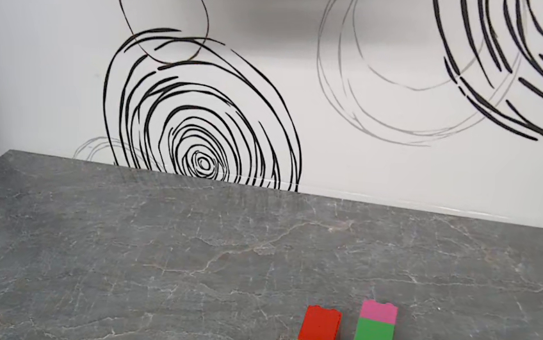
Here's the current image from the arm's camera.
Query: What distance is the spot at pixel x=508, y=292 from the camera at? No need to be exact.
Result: It's roughly 42 cm from the lens.
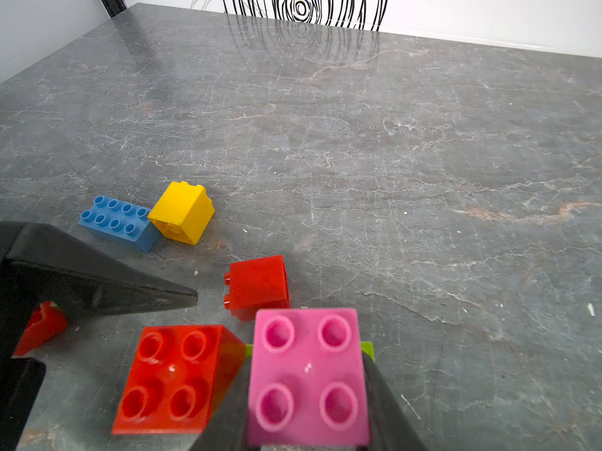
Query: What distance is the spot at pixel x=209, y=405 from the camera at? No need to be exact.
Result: It's roughly 8 cm from the lens.
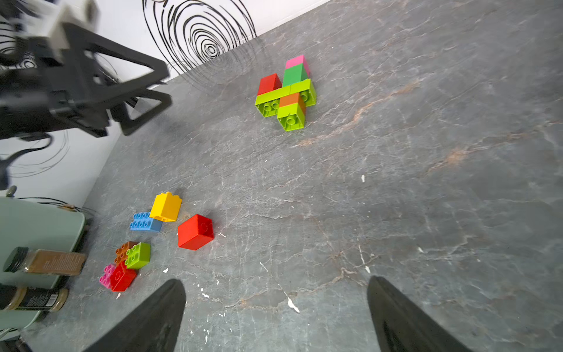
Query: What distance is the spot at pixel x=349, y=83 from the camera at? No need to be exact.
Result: It's roughly 29 cm from the lens.
